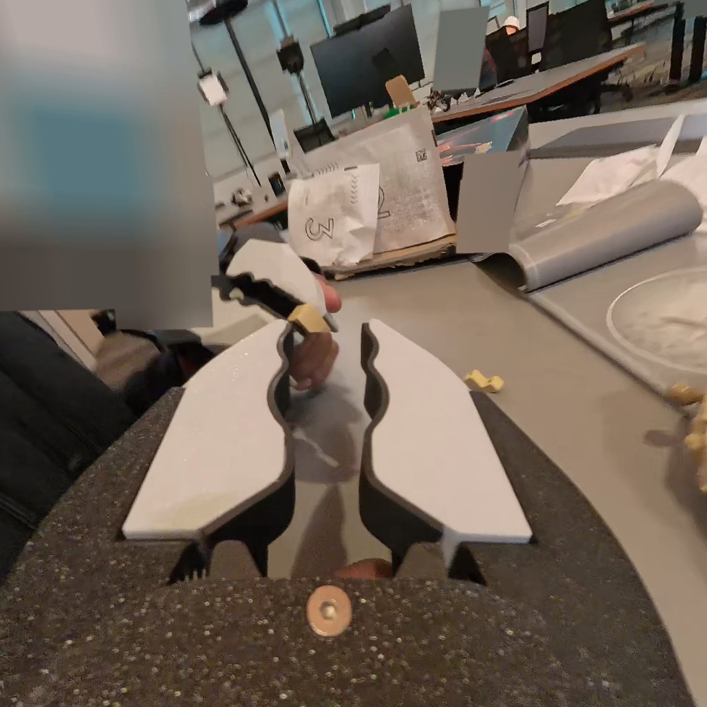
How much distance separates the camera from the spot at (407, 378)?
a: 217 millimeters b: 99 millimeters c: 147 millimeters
b
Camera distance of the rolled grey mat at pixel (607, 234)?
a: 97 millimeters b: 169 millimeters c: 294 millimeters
c
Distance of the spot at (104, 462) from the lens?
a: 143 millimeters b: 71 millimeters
b
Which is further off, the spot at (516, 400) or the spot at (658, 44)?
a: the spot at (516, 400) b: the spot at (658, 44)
b
